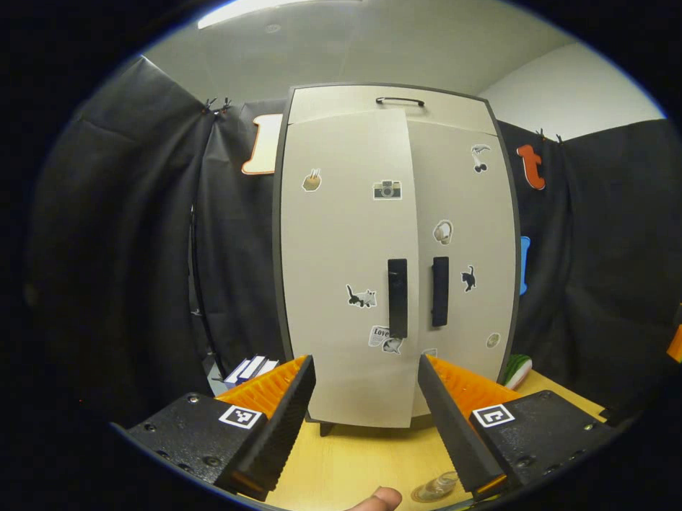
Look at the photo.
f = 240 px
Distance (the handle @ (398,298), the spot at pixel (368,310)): 5.7 centimetres
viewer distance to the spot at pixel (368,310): 34.5 centimetres
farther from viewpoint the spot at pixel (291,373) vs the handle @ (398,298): the handle @ (398,298)
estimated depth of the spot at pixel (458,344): 36.8 centimetres
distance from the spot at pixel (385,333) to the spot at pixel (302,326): 15.1 centimetres
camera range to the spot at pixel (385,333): 33.7 centimetres
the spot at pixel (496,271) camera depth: 36.5 centimetres
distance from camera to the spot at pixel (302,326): 39.7 centimetres
